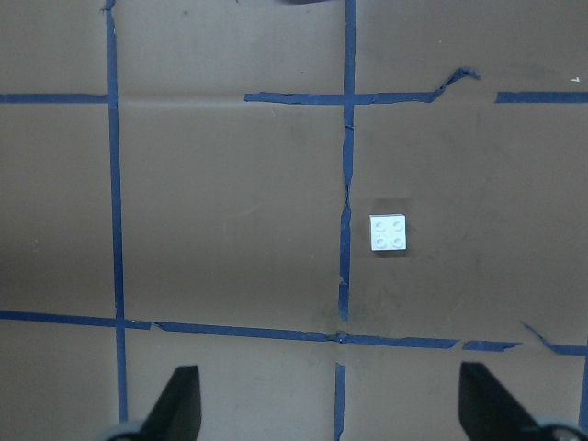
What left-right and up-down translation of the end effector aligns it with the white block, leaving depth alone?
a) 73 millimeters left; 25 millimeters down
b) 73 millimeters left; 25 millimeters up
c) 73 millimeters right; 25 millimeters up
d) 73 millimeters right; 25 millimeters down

c) 73 millimeters right; 25 millimeters up

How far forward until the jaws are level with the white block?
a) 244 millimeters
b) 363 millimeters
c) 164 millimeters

a) 244 millimeters

